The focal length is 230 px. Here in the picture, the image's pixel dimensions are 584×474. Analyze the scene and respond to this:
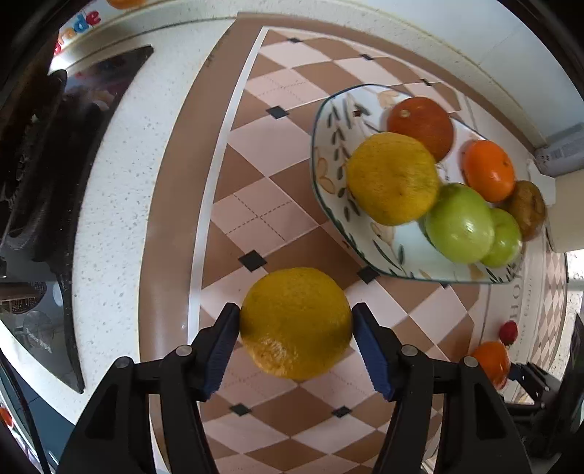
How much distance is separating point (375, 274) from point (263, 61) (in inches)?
8.79

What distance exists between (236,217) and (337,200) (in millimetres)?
69

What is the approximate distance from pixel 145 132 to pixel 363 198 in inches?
7.33

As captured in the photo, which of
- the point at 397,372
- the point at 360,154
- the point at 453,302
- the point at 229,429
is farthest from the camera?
the point at 453,302

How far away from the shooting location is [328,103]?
0.442 feet

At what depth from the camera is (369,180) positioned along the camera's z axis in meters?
0.112

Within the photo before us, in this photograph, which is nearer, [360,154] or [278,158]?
[360,154]

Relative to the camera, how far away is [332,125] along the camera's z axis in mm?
141

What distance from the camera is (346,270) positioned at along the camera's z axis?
0.158 meters

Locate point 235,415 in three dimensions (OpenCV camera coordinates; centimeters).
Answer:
(-4.7, 13.7, 14.0)

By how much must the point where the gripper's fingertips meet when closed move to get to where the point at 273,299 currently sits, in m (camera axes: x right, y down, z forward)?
(-0.009, -0.011, -0.031)

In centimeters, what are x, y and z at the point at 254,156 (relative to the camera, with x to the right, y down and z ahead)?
(-2.9, -6.8, 15.5)

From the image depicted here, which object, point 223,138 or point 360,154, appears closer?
point 360,154

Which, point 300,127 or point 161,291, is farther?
point 300,127

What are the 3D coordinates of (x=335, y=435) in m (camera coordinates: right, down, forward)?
(0.038, 0.171, 0.148)

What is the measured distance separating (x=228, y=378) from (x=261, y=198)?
13.6 centimetres

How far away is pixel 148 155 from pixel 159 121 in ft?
0.115

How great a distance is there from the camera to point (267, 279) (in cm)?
11.0

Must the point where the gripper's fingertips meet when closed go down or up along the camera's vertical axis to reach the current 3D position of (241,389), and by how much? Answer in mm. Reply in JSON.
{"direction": "down", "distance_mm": 73}

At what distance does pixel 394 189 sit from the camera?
0.349ft

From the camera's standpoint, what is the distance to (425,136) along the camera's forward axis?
11.8 cm

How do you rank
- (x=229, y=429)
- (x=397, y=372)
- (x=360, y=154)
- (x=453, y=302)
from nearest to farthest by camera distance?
1. (x=397, y=372)
2. (x=360, y=154)
3. (x=229, y=429)
4. (x=453, y=302)

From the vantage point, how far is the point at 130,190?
141mm

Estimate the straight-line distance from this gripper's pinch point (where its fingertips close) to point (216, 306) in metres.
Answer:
0.055

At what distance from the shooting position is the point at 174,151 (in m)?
0.148

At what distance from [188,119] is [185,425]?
0.198 m

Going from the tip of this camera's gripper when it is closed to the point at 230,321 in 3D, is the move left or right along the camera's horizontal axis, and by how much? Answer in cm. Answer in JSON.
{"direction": "left", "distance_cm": 2.8}
